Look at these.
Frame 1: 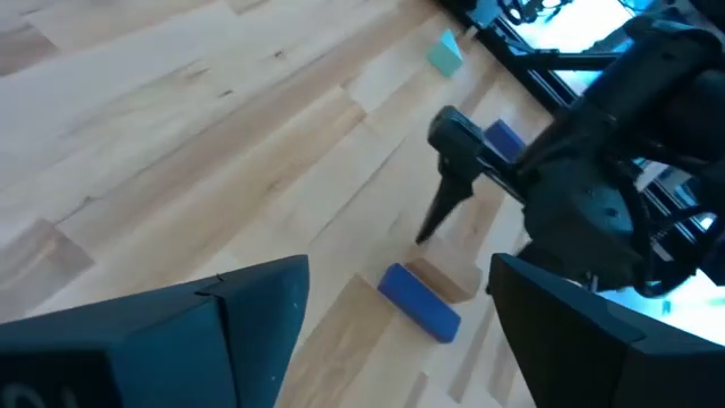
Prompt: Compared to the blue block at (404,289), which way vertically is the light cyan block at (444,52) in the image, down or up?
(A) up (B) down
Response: (A) up

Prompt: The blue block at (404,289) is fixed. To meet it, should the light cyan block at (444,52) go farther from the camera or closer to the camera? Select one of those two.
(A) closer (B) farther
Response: (A) closer

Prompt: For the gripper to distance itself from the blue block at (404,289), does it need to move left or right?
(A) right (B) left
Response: (B) left

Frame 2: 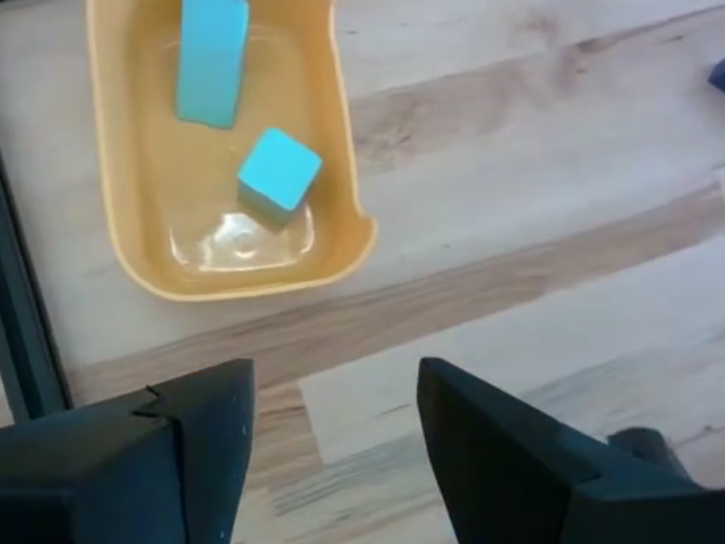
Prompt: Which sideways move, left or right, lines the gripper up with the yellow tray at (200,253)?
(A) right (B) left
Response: (B) left

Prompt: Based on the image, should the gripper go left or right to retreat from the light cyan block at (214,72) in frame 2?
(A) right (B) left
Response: (A) right

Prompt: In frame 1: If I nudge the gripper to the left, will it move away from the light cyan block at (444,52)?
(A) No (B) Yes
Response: (B) Yes

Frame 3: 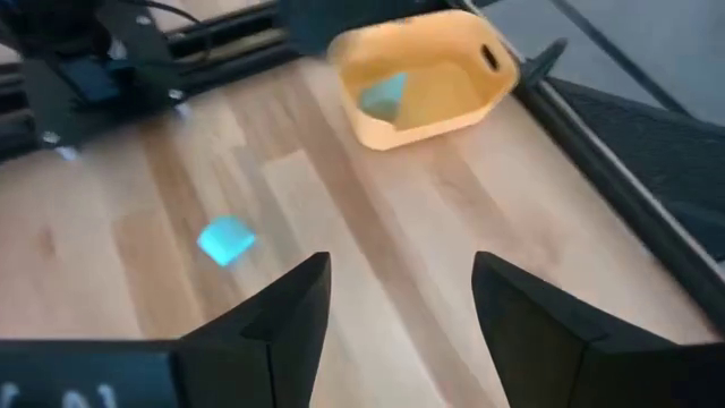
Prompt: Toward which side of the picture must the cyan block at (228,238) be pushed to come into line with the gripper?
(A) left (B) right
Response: (B) right

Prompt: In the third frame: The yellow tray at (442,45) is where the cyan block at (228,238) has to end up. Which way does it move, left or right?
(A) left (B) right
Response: (B) right

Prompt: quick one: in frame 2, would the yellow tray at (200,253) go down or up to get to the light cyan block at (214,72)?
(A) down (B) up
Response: (B) up

